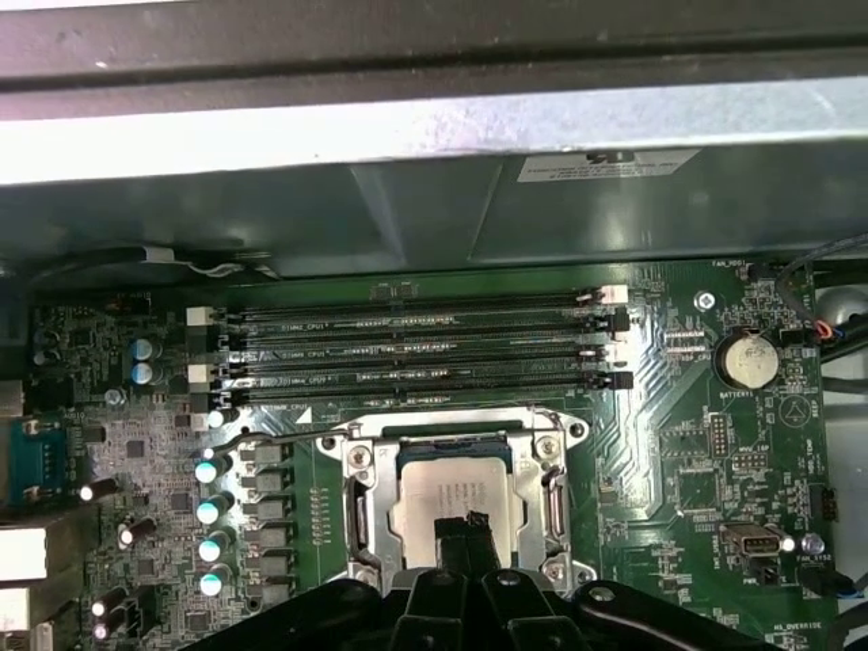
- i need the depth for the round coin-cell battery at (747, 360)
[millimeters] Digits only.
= 199
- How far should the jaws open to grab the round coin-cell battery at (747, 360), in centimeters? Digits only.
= 2.2
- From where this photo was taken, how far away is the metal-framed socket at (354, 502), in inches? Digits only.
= 7.9
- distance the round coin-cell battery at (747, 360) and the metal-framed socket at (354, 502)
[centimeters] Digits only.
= 15.6
